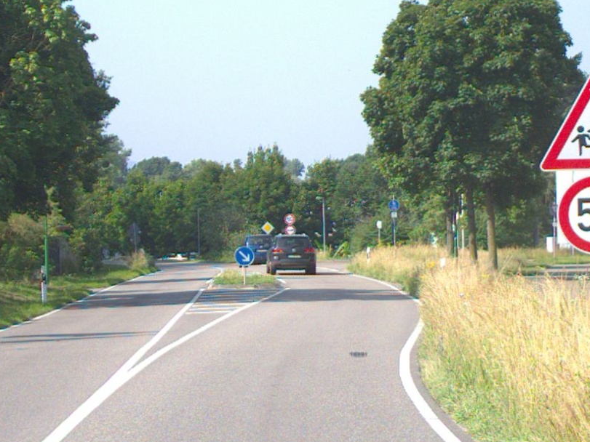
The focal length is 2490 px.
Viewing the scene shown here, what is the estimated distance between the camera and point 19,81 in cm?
6670

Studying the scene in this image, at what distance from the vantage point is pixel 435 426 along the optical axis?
65.2 ft

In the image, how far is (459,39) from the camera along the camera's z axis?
76699 millimetres

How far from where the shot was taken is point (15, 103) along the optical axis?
2419 inches

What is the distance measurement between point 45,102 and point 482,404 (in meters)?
49.7

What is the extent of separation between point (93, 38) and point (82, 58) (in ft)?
6.05

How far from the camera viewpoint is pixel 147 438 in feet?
61.3

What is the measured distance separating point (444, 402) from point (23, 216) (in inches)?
2164

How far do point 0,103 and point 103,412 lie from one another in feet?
138

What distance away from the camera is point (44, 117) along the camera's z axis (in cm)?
6190

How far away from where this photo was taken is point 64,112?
61.3 metres

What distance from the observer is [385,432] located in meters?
19.0

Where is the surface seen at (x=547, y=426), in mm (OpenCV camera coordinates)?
(1706, 1379, 16846)

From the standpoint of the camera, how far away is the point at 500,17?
77.6 m

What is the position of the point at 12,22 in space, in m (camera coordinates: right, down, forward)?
(-7.41, -5.19, 65.51)

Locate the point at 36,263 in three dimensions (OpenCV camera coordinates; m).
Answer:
(-8.08, 1.31, 77.91)

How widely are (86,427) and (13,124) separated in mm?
41528
